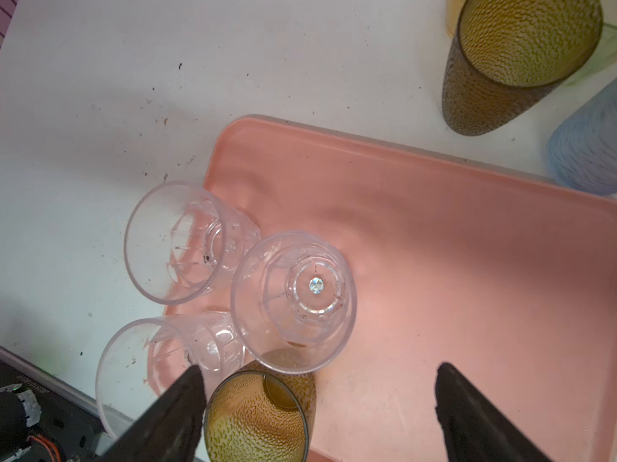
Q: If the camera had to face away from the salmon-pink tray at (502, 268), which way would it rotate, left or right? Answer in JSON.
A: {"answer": "left"}
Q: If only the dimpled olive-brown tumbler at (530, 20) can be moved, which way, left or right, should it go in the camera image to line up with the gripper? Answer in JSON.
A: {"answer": "left"}
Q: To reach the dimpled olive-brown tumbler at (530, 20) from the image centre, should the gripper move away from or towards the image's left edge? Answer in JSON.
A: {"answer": "away from"}
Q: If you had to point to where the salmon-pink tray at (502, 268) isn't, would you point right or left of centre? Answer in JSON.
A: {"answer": "left"}
